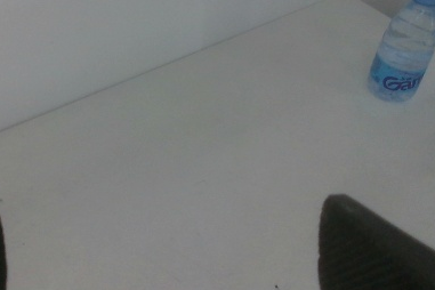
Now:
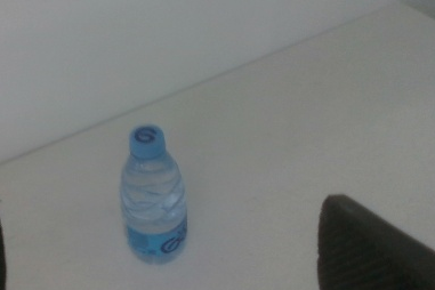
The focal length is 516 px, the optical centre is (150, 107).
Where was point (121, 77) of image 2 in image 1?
[76, 64]
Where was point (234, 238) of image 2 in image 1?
[183, 219]
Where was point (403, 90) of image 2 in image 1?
[344, 78]
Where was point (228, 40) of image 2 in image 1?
[182, 28]
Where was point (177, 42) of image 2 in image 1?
[131, 30]
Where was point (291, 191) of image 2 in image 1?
[238, 174]
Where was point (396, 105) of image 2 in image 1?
[337, 92]
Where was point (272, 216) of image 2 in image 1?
[219, 198]
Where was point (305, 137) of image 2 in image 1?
[252, 123]
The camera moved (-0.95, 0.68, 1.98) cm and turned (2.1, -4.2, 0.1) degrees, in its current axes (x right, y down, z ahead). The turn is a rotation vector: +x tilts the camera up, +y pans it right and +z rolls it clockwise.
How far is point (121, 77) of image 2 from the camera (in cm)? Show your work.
In image 1: (76, 64)
Lens distortion: small
Without the rotation = (76, 64) rotated by (-2.1, 4.2, -0.1) degrees = (114, 83)
Shift in x = 114 - 121 = -7 px, too small to triangulate
Depth: about 67.9 cm
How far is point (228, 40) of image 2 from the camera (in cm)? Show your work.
In image 1: (182, 28)
Lens distortion: small
Without the rotation = (182, 28) rotated by (-2.1, 4.2, -0.1) degrees = (220, 47)
Shift in x = 220 - 228 = -8 px, too small to triangulate
Depth: about 73.3 cm
